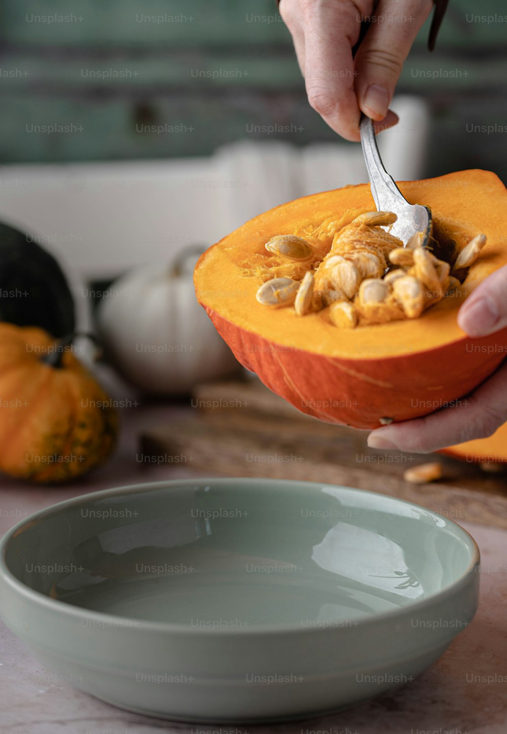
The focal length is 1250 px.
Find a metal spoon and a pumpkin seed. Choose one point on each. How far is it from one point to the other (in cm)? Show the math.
Metal spoon: at (392, 192), depth ≈ 65.5 cm
Pumpkin seed: at (289, 247), depth ≈ 64.1 cm
Gap in the image plane ≈ 6.2 cm
Depth gap = 65.5 - 64.1 = 1.4 cm
Straight-line distance = sqrt(gap in the image plane^2 + depth gap^2) = sqrt(6.2^2 + 1.4^2) = 6.4 cm
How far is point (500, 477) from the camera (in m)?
0.836
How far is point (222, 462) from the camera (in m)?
0.921
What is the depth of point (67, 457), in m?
0.881
